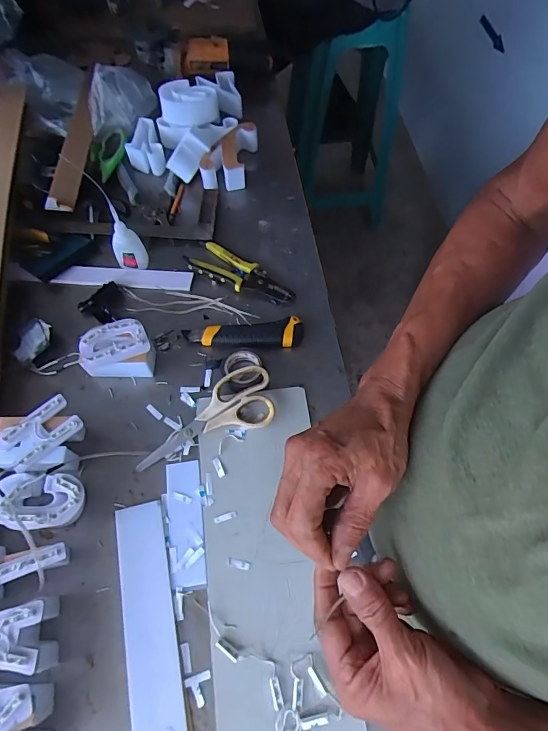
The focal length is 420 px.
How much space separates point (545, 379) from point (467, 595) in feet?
0.460

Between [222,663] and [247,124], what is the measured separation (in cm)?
76.0

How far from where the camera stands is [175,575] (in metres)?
0.446

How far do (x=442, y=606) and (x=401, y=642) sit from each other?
0.117ft

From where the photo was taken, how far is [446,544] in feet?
0.864

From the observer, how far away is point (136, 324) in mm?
530

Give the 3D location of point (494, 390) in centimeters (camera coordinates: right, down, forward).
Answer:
(14.2, 1.6, 26.8)

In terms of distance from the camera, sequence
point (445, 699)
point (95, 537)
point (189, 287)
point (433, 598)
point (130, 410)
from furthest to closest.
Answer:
1. point (189, 287)
2. point (130, 410)
3. point (95, 537)
4. point (433, 598)
5. point (445, 699)

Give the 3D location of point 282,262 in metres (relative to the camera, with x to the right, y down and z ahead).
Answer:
(0.013, -0.157, 0.638)

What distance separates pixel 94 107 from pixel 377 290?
1.165 metres

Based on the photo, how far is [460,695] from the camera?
0.813ft

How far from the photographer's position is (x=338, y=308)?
5.169ft

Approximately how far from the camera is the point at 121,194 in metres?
0.672

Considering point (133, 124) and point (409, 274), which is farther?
point (409, 274)

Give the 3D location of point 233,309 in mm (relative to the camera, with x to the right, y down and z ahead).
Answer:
(-56, -78, 585)

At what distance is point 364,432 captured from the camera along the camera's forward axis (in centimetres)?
28.4

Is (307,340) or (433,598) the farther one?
(307,340)

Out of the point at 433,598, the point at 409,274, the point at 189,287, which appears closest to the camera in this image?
the point at 433,598

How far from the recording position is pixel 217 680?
0.397m

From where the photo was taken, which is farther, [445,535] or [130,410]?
[130,410]

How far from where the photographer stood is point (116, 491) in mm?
488

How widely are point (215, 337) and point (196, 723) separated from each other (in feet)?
1.351

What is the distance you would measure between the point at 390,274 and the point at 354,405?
4.723 feet
